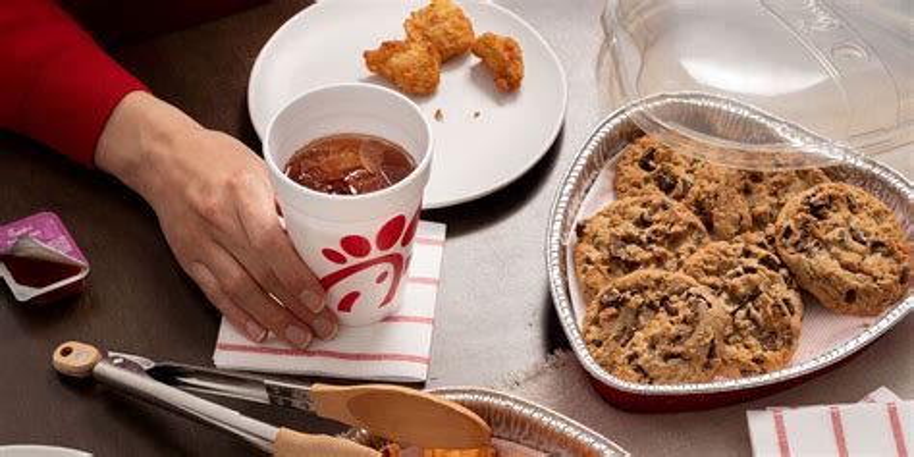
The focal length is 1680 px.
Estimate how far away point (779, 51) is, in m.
0.977
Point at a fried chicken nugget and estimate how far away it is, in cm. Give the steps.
Position in the image: (407, 64)
Edge pixels: (363, 53), (440, 74)
Span in pixels = √((440 - 363)² + (74 - 53)²) = 80 px
True span ≈ 4.9 cm
Depth = focal length · true span / span in pixels = 1680 · 4.9 / 80 = 102.9 cm
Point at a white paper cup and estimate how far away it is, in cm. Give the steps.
Position in the image: (351, 220)
Edge pixels: (342, 85), (363, 324)
Span in pixels = √((363 - 342)² + (324 - 85)²) = 240 px
True span ≈ 12.4 cm
Depth = focal length · true span / span in pixels = 1680 · 12.4 / 240 = 86.8 cm
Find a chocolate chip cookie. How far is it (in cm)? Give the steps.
Position in the image: (656, 328)
Edge pixels: (585, 321), (718, 336)
Span in pixels = √((718 - 585)² + (336 - 321)²) = 134 px
True span ≈ 7.1 cm
Depth = focal length · true span / span in pixels = 1680 · 7.1 / 134 = 89.0 cm
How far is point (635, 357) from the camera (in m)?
0.881
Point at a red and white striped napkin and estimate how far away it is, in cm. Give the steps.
Position in the image: (363, 342)
Edge pixels: (218, 367), (434, 303)
Span in pixels = √((434 - 218)² + (367 - 303)²) = 225 px
True span ≈ 12.2 cm
Depth = focal length · true span / span in pixels = 1680 · 12.2 / 225 = 91.1 cm
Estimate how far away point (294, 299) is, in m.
0.895
